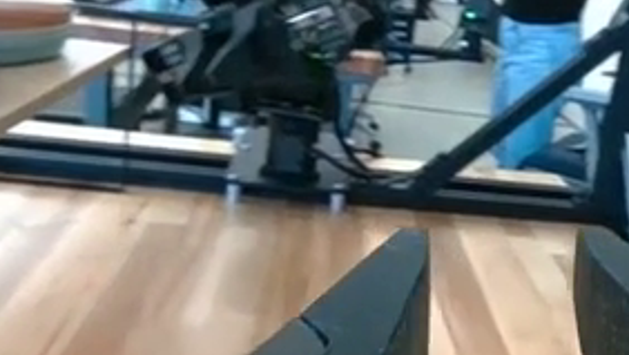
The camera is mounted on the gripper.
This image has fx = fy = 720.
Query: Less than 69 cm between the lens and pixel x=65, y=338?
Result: Yes
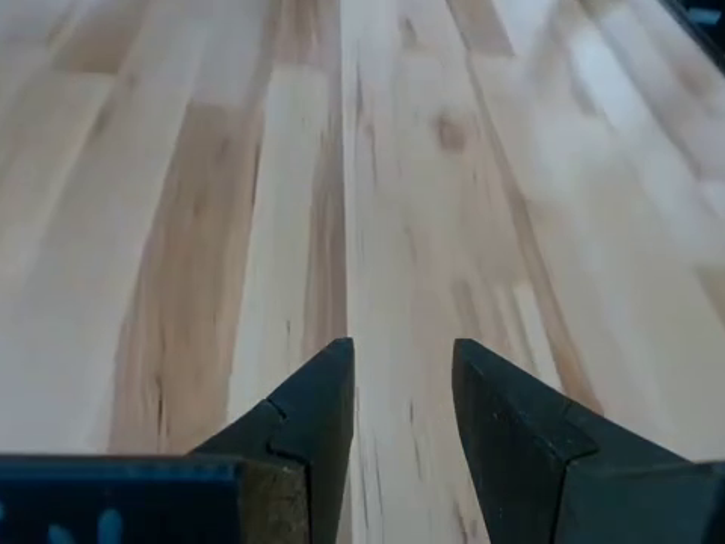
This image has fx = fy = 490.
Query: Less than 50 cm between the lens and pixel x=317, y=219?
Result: Yes
